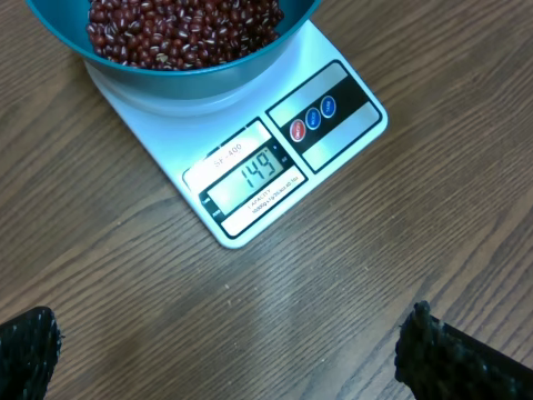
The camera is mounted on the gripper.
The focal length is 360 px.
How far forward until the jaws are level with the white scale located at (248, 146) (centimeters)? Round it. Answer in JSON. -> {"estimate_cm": 17}
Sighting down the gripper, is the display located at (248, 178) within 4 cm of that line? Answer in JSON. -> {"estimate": true}
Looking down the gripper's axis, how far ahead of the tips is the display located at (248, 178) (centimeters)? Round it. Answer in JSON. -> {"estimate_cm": 16}
